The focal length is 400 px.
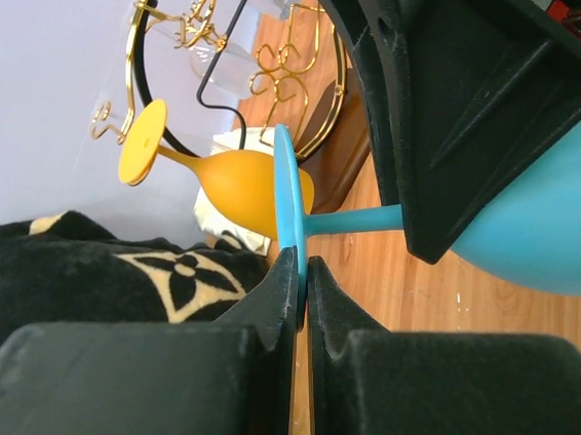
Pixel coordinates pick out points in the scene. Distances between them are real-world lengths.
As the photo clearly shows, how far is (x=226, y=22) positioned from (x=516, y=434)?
0.947 meters

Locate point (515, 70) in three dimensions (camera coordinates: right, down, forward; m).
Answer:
(0.064, -0.042, 0.110)

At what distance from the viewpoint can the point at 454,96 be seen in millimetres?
118

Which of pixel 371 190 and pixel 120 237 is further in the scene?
pixel 120 237

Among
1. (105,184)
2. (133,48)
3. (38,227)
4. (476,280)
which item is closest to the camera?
(476,280)

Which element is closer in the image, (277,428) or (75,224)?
(277,428)

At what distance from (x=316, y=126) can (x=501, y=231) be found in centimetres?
46.3

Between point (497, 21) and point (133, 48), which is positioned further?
point (133, 48)

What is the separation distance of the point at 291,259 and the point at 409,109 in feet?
0.194

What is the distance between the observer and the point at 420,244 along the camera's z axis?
138mm

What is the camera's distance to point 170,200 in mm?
756

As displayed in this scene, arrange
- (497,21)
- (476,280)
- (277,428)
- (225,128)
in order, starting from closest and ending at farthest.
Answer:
(277,428) < (497,21) < (476,280) < (225,128)

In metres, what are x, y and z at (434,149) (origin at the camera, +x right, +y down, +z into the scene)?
(0.046, -0.022, 0.124)

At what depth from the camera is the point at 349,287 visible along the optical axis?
1.526 feet

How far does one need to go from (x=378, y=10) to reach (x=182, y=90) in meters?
0.746

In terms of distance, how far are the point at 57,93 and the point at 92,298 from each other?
37.4cm

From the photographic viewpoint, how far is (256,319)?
0.276 ft

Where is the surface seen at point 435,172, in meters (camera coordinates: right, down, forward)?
(0.047, -0.014, 0.128)

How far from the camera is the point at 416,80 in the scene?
4.54 inches

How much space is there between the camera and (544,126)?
118 millimetres

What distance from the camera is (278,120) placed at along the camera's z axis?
2.242 ft

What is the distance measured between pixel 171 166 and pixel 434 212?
27.13 inches

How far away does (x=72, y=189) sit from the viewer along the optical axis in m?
0.646
